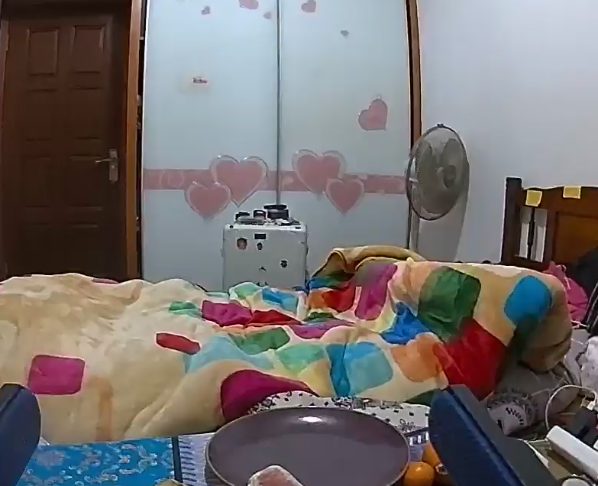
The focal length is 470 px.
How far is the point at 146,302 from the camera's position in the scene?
3.480 ft

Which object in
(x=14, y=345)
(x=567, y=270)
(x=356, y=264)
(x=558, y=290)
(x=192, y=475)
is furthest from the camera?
(x=567, y=270)

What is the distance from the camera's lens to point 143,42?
2.059 meters

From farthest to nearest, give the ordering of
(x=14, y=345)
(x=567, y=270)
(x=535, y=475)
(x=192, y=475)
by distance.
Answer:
(x=567, y=270), (x=14, y=345), (x=192, y=475), (x=535, y=475)

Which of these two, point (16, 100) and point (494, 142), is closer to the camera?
point (494, 142)

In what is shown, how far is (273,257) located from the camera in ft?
6.518

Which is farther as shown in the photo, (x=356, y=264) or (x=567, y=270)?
(x=567, y=270)

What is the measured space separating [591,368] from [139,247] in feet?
6.396

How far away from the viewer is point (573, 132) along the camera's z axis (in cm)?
150.4

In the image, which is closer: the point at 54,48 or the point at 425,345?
the point at 425,345

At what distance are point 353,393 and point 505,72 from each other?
1.683 metres

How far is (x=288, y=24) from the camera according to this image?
7.433 feet

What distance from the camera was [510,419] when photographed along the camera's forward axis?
2.603 feet

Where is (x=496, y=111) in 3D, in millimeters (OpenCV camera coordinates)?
(899, -584, 1919)

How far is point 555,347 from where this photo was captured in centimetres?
87.2

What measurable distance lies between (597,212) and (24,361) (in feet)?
5.531

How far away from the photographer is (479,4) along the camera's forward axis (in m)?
1.917

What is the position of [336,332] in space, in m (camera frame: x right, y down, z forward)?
(0.074, 0.171, 0.901)

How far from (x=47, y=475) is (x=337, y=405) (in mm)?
376

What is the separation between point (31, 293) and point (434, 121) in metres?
2.155

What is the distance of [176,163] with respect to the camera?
2204 millimetres

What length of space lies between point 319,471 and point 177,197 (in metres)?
1.969

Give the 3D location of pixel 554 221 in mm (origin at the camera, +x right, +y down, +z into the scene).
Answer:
(978, -83, 1596)
